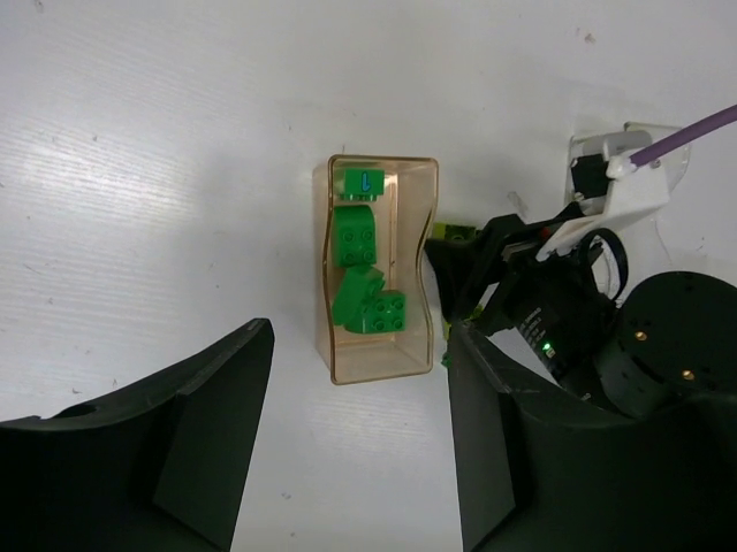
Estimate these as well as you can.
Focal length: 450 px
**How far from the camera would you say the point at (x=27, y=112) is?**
~288 mm

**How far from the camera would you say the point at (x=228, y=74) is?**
~323 mm

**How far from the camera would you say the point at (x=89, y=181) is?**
~306 mm

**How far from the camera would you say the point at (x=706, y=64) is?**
~470 mm

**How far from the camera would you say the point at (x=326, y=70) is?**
~345 mm

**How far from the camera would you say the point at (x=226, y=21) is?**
~317 mm

